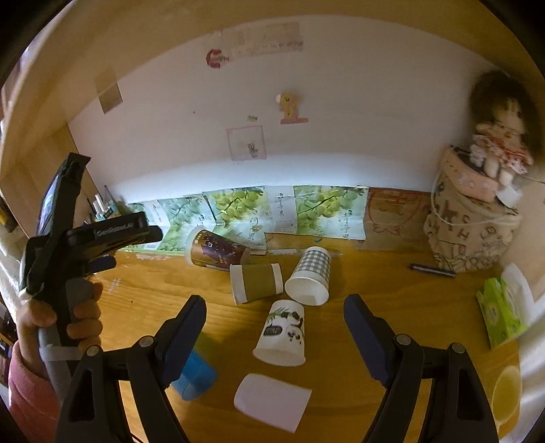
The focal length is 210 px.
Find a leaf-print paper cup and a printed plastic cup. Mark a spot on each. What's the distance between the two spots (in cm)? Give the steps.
Leaf-print paper cup: at (207, 249), depth ≈ 37.7 cm
Printed plastic cup: at (307, 285), depth ≈ 31.7 cm
Offset in the image plane ≈ 18.4 cm
Depth offset = 37.7 − 31.7 = 6.0 cm
Distance = √(offset in the image plane² + depth offset²) = √(18.4² + 6.0²) = 19.4 cm
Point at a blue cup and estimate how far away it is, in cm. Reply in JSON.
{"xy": [197, 377], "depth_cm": 22.8}
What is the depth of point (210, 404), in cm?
23.6
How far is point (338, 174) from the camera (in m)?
0.384
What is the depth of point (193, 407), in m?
0.231
